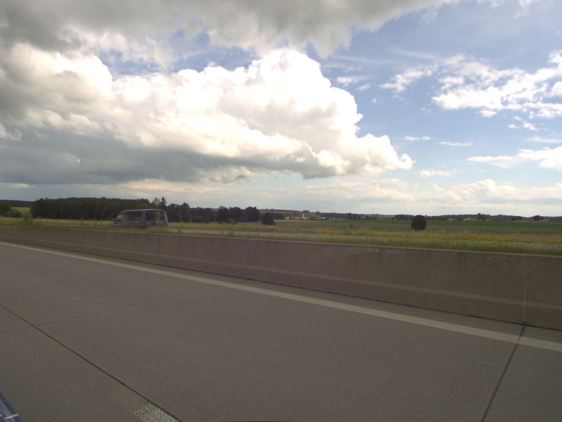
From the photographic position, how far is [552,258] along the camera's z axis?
15.6ft

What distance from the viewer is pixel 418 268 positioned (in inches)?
227

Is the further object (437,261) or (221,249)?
(221,249)

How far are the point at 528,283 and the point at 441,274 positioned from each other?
106 centimetres

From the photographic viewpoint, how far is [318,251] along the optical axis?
695cm

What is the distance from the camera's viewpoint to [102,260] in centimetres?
1130

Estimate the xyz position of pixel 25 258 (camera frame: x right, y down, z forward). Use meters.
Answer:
(-8.92, 1.61, 11.74)

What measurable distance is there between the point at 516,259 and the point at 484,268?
1.34ft

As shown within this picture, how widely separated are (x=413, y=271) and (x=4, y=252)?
1615 cm

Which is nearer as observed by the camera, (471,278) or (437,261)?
(471,278)

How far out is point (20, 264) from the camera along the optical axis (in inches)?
405

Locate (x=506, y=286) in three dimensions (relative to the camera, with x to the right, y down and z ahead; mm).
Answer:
(3108, 1010, 5037)

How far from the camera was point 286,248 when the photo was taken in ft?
24.5

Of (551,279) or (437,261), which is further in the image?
(437,261)

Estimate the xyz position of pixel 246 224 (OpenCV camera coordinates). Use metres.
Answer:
(-3.97, 1.46, 40.07)

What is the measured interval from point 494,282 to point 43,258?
13337 millimetres

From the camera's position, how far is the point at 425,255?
5.73 meters

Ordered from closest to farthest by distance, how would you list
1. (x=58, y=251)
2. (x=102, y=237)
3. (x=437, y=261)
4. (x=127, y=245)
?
1. (x=437, y=261)
2. (x=127, y=245)
3. (x=102, y=237)
4. (x=58, y=251)

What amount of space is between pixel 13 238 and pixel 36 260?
11.2 m

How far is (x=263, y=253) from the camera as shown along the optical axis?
779cm

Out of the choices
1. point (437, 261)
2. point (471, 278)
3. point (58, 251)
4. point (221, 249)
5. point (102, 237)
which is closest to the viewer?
point (471, 278)

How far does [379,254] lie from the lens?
623cm

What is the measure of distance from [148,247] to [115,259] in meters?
1.77
